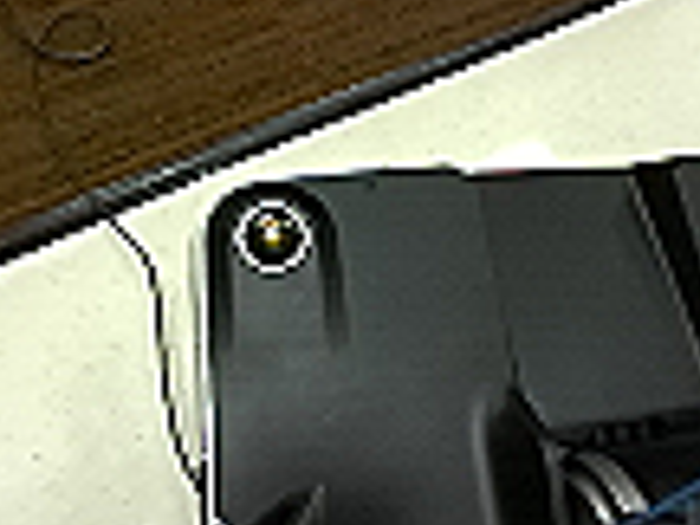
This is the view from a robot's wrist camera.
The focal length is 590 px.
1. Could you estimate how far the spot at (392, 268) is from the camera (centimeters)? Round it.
About 47 cm.
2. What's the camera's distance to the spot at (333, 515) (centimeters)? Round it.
Roughly 41 cm.
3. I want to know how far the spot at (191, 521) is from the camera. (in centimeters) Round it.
It's about 68 cm away.
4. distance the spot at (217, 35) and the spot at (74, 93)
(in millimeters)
Looks like 195 mm.
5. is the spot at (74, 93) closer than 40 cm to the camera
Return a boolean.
False
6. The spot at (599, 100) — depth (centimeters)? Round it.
It's 88 cm away.
